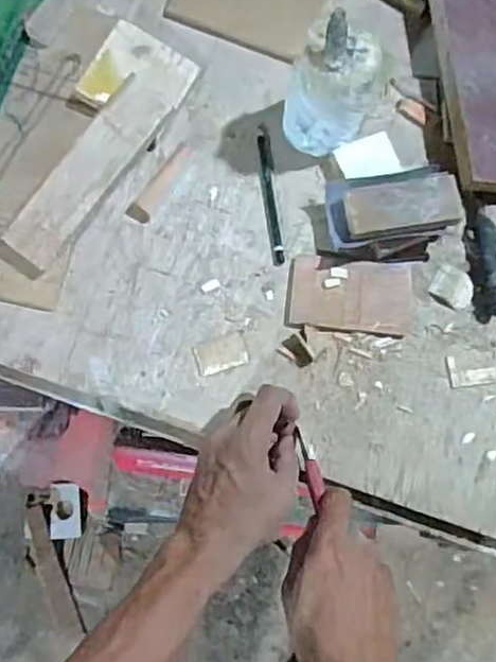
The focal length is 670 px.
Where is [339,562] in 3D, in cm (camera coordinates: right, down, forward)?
(6.3, 15.8, 44.5)

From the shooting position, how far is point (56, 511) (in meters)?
1.212

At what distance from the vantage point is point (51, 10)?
61.9 cm

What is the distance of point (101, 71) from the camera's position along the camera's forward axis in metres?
0.590

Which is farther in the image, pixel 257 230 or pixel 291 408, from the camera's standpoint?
pixel 257 230

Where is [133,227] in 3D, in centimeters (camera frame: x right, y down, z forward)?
(-9.8, -8.7, 58.4)

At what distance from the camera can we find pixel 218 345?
564 millimetres

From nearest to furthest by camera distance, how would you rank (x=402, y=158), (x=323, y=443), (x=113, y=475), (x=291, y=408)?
(x=291, y=408), (x=323, y=443), (x=402, y=158), (x=113, y=475)

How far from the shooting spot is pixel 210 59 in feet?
2.058

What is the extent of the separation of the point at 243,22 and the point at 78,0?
0.147 m

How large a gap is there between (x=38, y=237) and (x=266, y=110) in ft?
0.755

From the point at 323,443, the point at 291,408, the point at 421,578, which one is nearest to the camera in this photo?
the point at 291,408

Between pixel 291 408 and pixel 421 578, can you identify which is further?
pixel 421 578

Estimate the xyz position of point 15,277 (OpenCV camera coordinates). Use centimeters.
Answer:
(-19.3, -4.4, 56.9)

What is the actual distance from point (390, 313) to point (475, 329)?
7.5 cm

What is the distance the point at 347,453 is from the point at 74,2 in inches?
18.21

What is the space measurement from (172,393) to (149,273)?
10.4cm

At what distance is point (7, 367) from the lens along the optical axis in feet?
1.819

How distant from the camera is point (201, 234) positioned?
0.587 meters

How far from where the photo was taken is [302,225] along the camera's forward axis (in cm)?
59.0

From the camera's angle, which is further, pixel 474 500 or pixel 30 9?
pixel 30 9

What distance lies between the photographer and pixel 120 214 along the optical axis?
0.585 m

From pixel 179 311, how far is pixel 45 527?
0.793 metres
